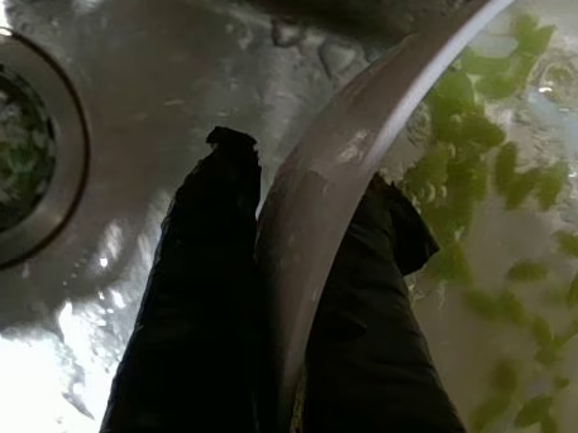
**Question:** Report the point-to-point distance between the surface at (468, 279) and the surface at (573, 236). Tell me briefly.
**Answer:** Straight line: 0.024 metres.

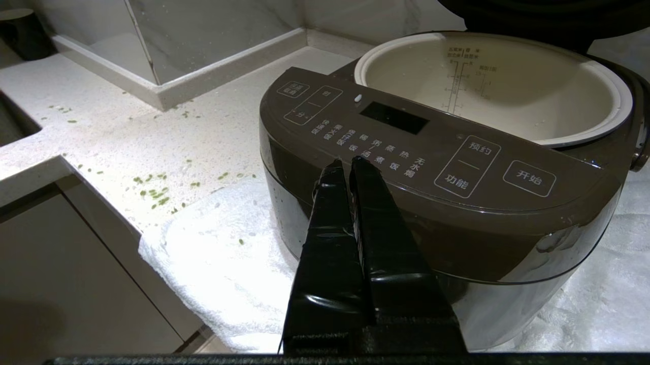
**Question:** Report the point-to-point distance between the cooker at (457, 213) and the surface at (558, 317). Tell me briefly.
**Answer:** Straight line: 0.229 metres.

